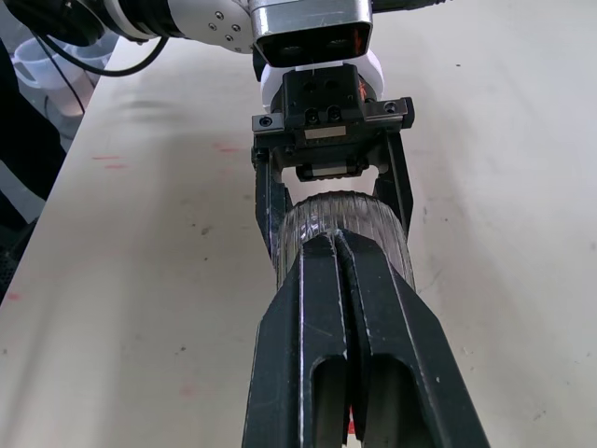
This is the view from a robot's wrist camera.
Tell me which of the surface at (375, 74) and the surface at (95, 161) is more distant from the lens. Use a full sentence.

Depth comparison of the surface at (375, 74) and the surface at (95, 161): the farther is the surface at (95, 161).

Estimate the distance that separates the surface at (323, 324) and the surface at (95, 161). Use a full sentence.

The segment joining the surface at (323, 324) and the surface at (95, 161) has a length of 11.5 inches.

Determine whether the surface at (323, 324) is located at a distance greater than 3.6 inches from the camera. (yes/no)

No.

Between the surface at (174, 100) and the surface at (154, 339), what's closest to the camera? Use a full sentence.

Of the surface at (174, 100) and the surface at (154, 339), the lower depth value goes to the surface at (154, 339).

